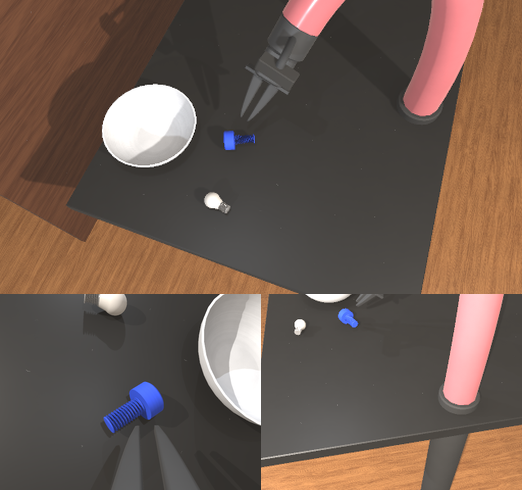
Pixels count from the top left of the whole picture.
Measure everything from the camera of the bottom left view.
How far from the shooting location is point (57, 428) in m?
0.210

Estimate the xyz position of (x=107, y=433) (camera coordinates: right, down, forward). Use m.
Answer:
(-0.026, 0.046, 0.221)

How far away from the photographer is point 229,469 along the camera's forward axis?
0.815 feet

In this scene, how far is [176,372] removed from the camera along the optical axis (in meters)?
0.264

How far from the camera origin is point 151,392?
207mm

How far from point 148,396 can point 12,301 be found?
0.186 metres

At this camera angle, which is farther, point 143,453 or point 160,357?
point 160,357

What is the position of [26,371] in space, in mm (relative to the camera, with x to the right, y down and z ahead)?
(-110, -21, 217)

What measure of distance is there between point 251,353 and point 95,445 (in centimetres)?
26.0

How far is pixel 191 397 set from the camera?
0.855ft

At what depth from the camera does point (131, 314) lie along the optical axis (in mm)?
269

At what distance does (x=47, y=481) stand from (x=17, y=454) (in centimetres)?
3.8

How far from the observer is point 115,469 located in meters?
0.214

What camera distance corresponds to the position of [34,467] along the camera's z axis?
0.196 m

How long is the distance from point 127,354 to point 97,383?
0.173ft

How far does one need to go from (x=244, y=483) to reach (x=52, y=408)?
0.811ft

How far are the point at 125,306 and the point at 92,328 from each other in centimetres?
4.8

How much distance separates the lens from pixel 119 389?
0.238 m

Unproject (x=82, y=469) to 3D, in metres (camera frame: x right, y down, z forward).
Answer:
(-0.049, 0.079, 0.206)
